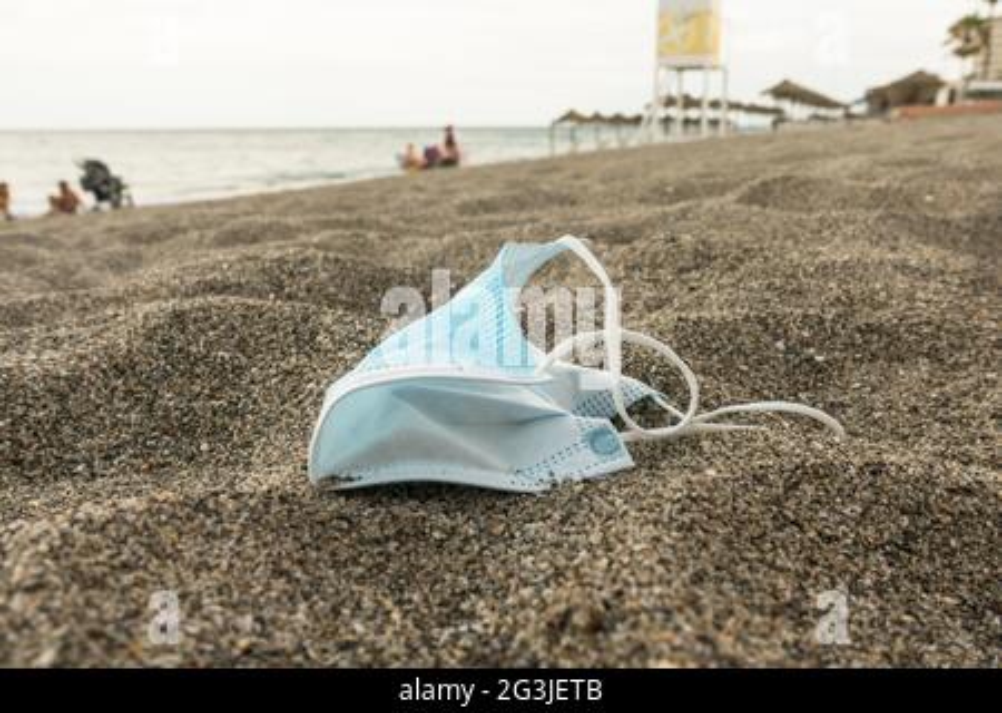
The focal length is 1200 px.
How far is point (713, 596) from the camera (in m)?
0.398
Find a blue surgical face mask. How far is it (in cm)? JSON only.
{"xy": [502, 397], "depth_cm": 47.7}
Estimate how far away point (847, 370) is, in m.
0.634
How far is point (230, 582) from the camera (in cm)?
40.8
